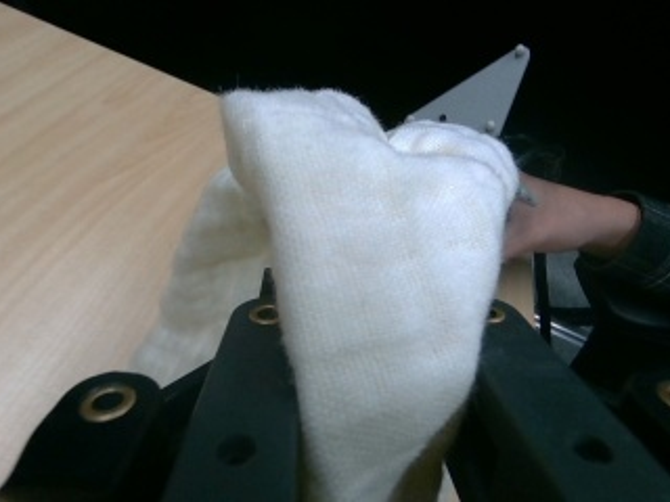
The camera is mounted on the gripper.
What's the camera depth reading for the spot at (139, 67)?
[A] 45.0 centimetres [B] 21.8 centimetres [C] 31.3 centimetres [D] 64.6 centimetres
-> [A] 45.0 centimetres
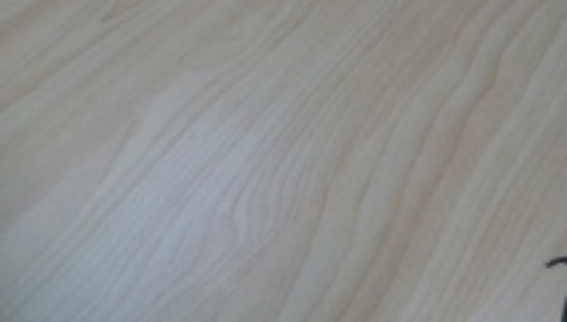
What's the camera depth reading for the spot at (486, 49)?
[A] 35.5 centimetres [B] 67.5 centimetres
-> [A] 35.5 centimetres
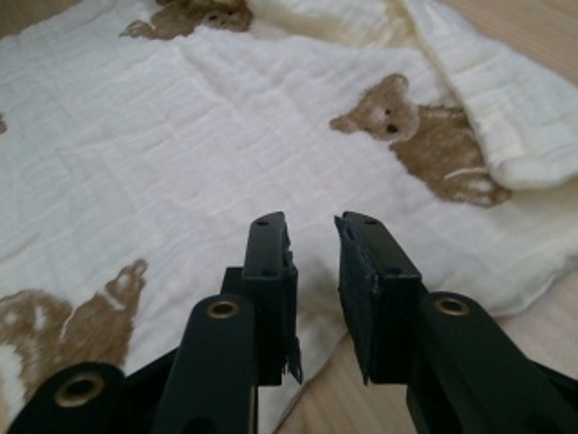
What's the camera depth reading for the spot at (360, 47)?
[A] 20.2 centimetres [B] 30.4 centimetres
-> [A] 20.2 centimetres
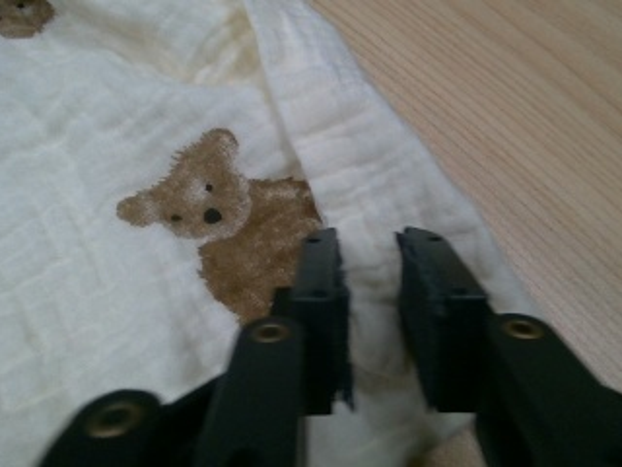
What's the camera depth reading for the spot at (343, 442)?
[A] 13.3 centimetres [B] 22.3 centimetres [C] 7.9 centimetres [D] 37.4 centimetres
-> [C] 7.9 centimetres
